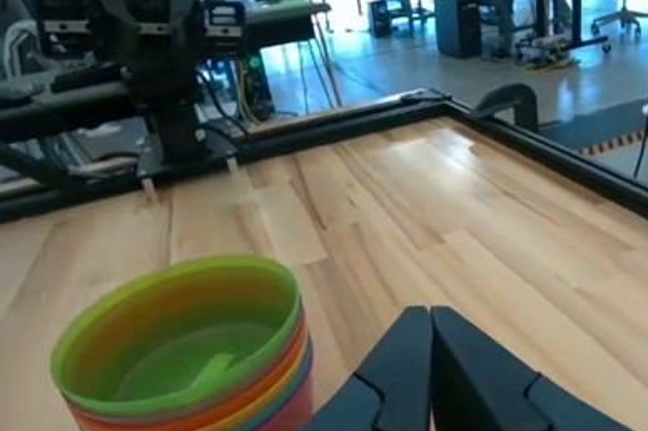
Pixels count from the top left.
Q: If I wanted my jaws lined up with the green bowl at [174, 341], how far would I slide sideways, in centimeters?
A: Should be 13.2 centimeters to the left.
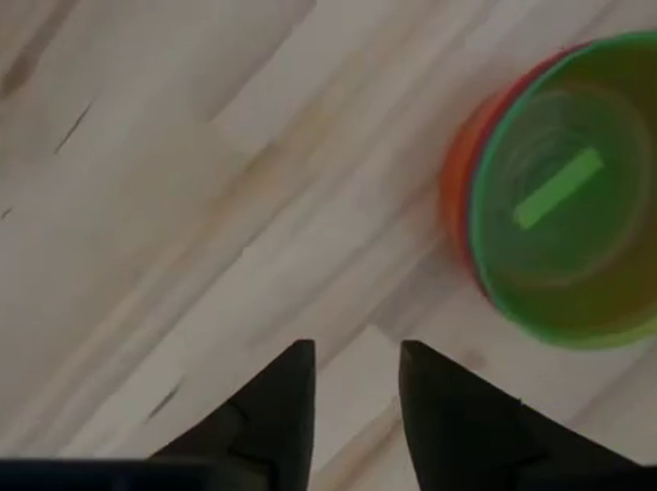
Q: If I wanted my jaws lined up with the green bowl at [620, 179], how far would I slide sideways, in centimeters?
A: Should be 13.2 centimeters to the right.
